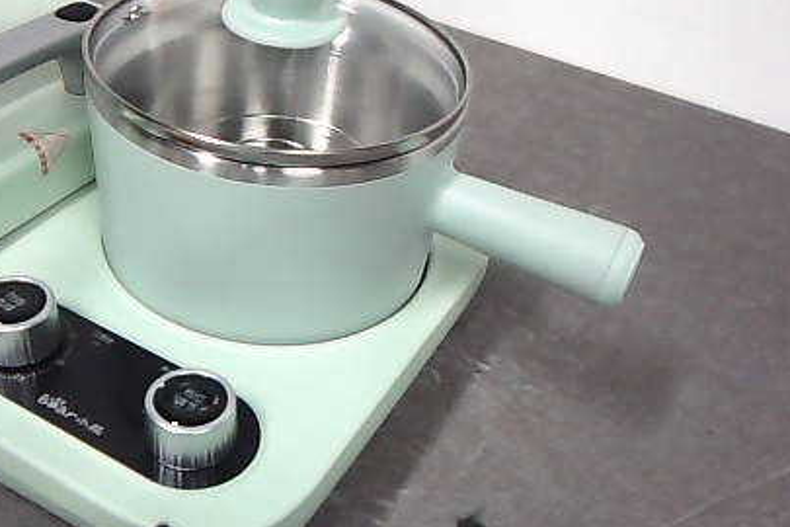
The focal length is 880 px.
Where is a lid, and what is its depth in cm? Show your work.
Pixel: (295, 40)
Edges: (86, 55), (459, 50)
Span in the image = √((459 − 86)² + (55 − 50)²) = 373 px
Actual span ≈ 15.5 cm
Distance from the camera = focal length × actual span / span in the image = 880 × 15.5 / 373 = 36.6 cm
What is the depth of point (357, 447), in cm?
35.2
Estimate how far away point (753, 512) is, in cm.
39.9
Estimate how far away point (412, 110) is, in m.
0.390
